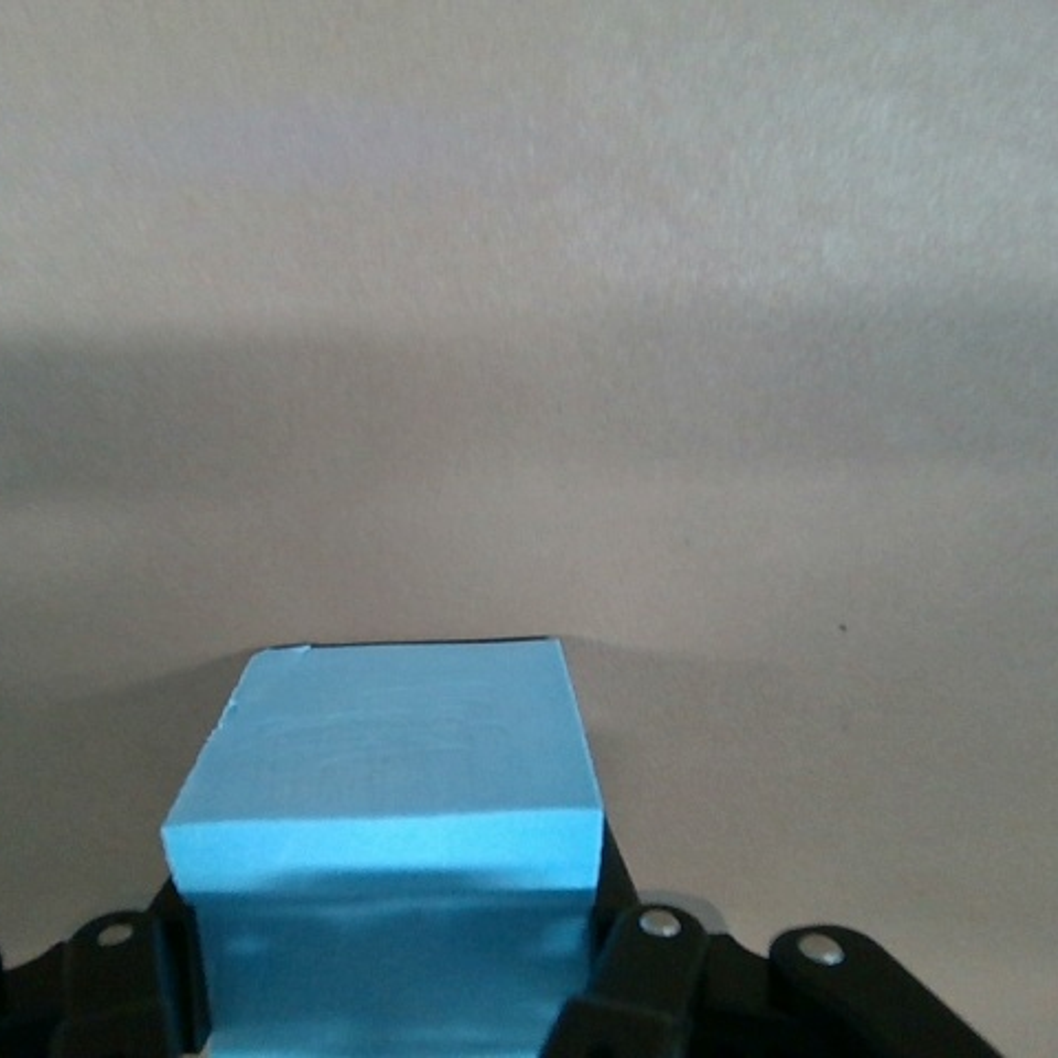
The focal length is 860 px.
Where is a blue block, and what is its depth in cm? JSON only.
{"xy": [384, 825], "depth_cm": 11.8}
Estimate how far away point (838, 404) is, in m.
0.164
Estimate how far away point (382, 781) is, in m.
0.126
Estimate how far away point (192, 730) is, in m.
0.179
